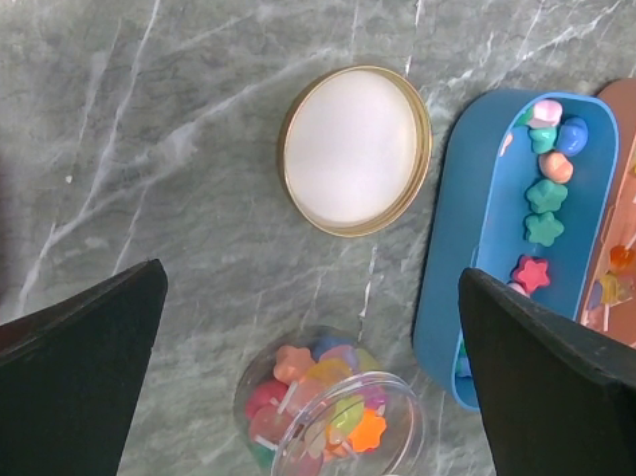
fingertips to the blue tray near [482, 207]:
146 millimetres.
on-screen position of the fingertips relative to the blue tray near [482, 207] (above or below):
Below.
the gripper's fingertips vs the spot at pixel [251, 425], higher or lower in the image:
Higher.
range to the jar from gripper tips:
134 millimetres.
